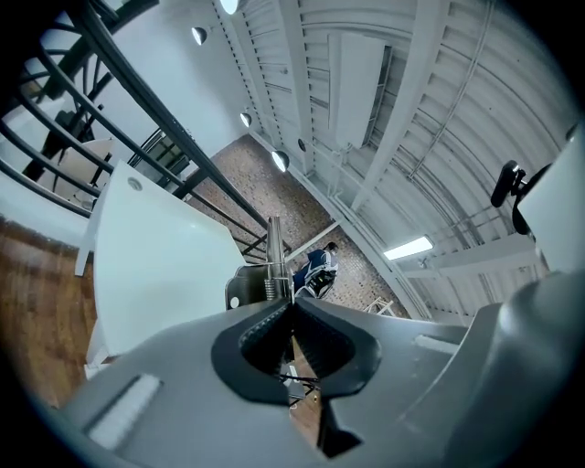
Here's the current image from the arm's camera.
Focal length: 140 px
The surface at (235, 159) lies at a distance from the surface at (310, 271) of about 5.17 m.
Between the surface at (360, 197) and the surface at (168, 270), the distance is 3.00 m.
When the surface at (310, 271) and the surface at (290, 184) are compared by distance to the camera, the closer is the surface at (310, 271).
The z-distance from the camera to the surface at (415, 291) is 2.38 m.
